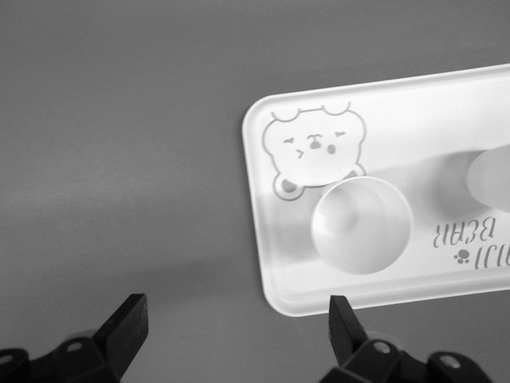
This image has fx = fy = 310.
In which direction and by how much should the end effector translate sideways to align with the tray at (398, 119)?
right 15.0 centimeters
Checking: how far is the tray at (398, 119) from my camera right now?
approximately 30.6 centimeters
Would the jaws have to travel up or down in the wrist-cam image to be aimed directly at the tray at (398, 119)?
up
